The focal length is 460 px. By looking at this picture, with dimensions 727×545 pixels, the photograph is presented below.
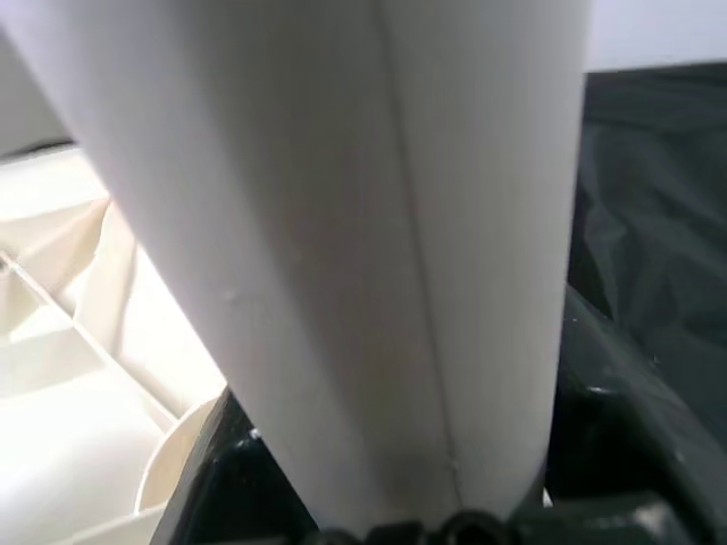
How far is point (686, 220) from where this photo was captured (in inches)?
9.22

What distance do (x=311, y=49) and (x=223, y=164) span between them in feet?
0.045

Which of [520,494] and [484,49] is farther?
[520,494]

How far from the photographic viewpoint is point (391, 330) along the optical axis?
0.175ft

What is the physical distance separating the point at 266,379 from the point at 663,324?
170mm

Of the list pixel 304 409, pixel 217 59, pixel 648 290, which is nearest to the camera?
pixel 217 59

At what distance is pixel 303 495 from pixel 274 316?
29mm

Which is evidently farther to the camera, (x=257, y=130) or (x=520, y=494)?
(x=520, y=494)

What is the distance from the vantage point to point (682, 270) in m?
0.199

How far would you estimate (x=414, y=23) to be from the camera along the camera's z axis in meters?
0.040

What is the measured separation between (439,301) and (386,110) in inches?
0.86

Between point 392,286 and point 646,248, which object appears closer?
point 392,286

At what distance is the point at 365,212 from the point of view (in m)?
0.046

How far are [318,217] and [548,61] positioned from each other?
2.8cm

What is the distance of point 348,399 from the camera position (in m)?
0.059

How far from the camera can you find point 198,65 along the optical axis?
0.133 feet

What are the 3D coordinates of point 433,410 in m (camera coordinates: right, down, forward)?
(0.009, 0.019, 0.060)

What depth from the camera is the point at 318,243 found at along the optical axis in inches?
1.89

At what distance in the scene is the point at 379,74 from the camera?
0.041 metres

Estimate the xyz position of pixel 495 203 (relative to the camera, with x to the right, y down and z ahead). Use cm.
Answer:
(1.4, -0.7, 4.9)

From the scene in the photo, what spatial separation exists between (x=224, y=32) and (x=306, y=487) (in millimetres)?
57

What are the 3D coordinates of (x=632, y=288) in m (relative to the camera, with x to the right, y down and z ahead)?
(0.111, 0.009, 0.190)

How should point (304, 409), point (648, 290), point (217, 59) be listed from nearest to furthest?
point (217, 59) < point (304, 409) < point (648, 290)
